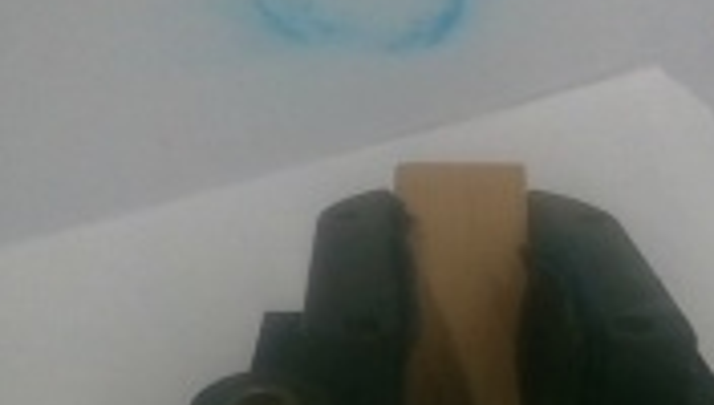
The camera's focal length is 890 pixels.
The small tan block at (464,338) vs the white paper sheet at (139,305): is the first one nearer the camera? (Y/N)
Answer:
Y
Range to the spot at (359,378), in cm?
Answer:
7.8 centimetres.
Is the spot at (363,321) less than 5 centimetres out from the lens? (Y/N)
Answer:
N
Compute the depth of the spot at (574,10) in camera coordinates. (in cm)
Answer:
I'd say 20.0 centimetres.
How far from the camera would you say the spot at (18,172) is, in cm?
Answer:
It's about 17.4 centimetres away.
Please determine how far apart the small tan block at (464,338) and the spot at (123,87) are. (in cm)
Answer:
They're about 11.2 centimetres apart.
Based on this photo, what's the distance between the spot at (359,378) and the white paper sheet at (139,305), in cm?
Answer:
About 9.2 centimetres apart.
